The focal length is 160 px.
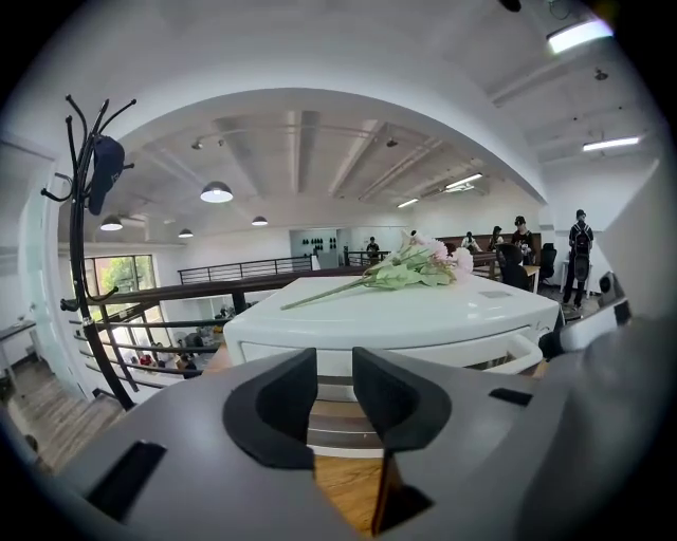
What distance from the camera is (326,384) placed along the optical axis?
0.465 ft

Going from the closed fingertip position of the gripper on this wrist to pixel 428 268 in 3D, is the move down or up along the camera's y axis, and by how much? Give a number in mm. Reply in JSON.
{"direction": "up", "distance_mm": 57}

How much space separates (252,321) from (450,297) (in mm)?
231

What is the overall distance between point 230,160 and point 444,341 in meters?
4.649

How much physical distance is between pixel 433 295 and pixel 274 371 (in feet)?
0.647

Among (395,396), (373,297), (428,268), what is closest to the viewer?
(395,396)

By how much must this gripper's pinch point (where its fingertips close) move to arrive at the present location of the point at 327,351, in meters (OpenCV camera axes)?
(-0.016, 0.017, 0.021)

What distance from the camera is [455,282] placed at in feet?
0.743

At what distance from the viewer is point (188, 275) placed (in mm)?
5052

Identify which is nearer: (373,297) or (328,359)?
(328,359)

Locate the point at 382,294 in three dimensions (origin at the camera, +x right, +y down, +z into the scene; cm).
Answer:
(6.2, 3.2, 20.8)

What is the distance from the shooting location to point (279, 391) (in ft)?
0.210

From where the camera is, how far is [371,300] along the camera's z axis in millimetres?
189

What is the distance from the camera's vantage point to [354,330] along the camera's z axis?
0.429 ft

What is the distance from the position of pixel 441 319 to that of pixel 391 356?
83 millimetres

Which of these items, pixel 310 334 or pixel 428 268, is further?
pixel 428 268

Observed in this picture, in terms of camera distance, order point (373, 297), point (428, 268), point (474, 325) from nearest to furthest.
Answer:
point (474, 325) < point (373, 297) < point (428, 268)

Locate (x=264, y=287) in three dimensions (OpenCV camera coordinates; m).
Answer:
(-0.378, 0.091, 0.802)

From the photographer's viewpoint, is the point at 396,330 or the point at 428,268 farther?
the point at 428,268

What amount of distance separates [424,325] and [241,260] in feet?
22.182

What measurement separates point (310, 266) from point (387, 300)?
6692 millimetres

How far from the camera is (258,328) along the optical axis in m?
0.139

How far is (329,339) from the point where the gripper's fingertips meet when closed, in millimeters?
24

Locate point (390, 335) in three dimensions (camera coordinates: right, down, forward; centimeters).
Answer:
(4.5, 5.4, 12.3)

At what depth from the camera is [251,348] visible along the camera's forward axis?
0.143m

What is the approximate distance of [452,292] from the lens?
19.0 centimetres

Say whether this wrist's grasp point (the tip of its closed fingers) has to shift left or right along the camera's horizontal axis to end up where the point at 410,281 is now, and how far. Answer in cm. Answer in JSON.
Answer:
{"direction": "right", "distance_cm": 9.9}
